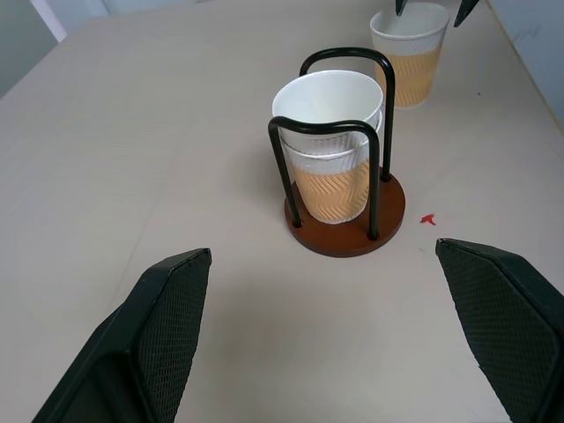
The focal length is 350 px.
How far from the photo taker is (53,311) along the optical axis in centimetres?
29.3

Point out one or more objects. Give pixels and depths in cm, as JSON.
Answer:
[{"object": "loose paper cup", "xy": [410, 48], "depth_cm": 31.1}]

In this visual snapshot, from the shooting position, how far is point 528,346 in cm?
6.5

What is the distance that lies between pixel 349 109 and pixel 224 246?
15.1cm

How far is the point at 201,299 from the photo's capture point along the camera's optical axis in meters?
0.10

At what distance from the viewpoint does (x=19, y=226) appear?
36.1 centimetres

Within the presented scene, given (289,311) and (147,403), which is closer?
(147,403)

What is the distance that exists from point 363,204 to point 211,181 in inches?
6.06

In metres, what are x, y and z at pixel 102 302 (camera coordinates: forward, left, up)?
(0.290, 0.151, -0.075)

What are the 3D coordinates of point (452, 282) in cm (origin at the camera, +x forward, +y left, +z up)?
(9.6, -4.7, -1.9)

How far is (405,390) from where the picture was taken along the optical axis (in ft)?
0.71

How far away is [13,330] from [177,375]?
30.1cm

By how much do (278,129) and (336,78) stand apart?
0.07 meters

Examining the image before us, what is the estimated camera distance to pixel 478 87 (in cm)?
36.3

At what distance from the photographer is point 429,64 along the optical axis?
0.33 meters

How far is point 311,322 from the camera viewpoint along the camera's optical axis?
250 mm

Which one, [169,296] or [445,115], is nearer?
[169,296]
